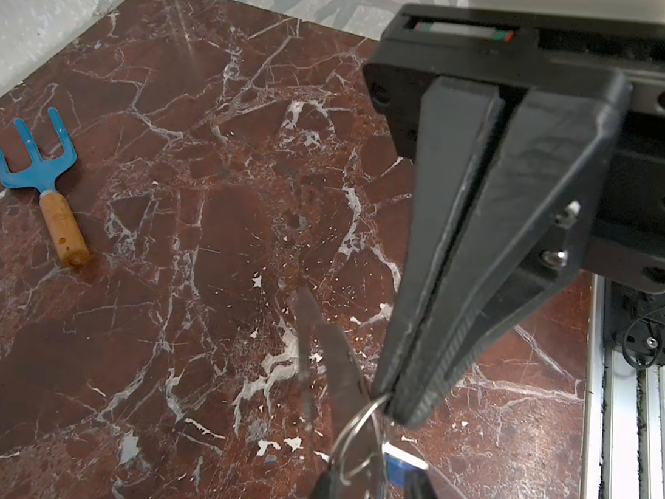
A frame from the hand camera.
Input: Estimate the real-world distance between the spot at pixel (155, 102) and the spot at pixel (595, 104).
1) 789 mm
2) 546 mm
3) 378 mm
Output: 2)
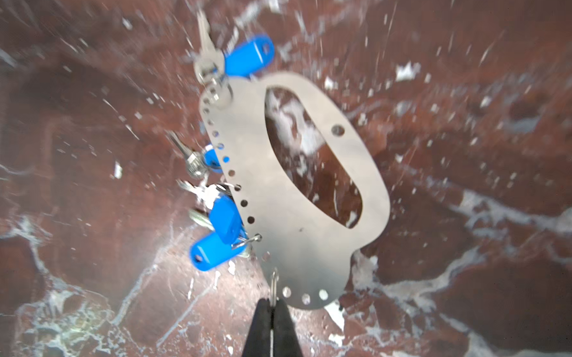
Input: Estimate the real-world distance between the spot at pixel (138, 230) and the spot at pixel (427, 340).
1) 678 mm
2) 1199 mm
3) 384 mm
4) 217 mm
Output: 4)
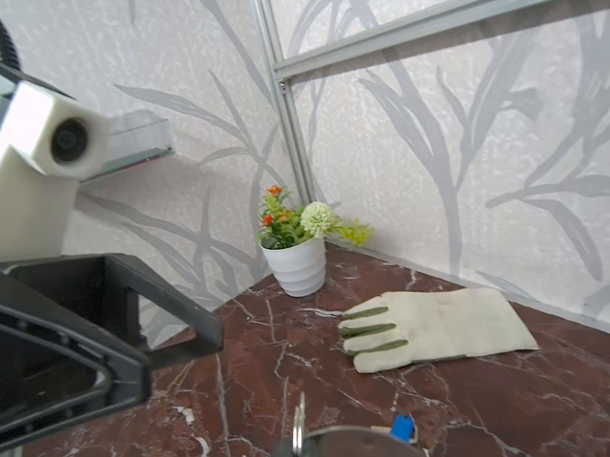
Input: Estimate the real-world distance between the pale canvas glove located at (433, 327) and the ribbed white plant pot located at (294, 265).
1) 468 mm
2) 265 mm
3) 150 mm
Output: 2)
